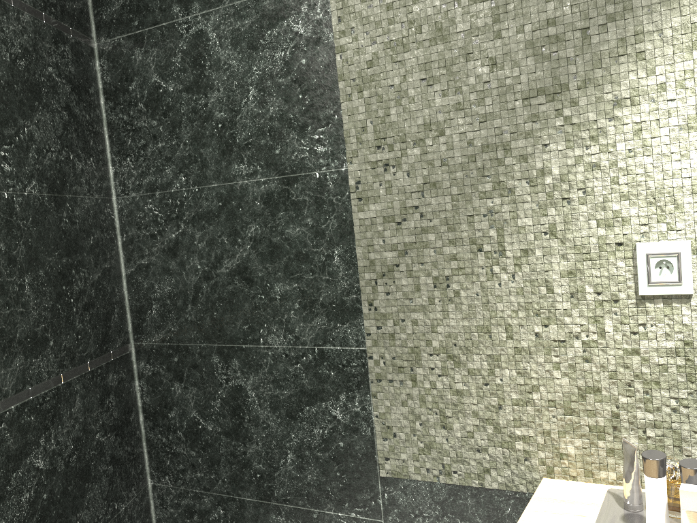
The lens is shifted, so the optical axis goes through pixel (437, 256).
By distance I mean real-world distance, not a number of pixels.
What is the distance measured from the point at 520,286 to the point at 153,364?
147 cm

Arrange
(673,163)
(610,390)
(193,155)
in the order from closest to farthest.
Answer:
(673,163) < (610,390) < (193,155)

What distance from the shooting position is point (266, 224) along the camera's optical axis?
1933mm

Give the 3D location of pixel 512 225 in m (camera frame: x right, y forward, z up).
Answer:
(0.20, 1.59, 0.09)

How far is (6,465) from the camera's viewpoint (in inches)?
61.0

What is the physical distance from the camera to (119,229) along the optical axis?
87.6 inches

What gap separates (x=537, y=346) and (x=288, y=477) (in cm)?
101

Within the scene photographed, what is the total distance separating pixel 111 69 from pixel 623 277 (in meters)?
1.92

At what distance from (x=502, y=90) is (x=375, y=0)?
0.47 meters

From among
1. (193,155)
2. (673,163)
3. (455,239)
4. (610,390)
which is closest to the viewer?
(673,163)

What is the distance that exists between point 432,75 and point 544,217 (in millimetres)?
500

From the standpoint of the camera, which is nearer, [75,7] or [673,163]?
[673,163]

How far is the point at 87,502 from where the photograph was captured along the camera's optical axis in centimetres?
189

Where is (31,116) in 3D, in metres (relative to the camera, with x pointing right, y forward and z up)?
(-1.21, 1.78, 0.42)

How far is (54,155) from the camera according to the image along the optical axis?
1872 mm

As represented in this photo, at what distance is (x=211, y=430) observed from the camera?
6.99 ft

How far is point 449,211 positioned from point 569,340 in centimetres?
48

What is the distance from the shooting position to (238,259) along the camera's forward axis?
2.00m

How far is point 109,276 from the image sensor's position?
214cm

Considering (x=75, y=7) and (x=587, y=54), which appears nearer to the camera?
(x=587, y=54)

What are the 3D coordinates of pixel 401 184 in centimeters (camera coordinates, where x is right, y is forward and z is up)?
(-10, 171, 21)

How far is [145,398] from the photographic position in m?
2.26
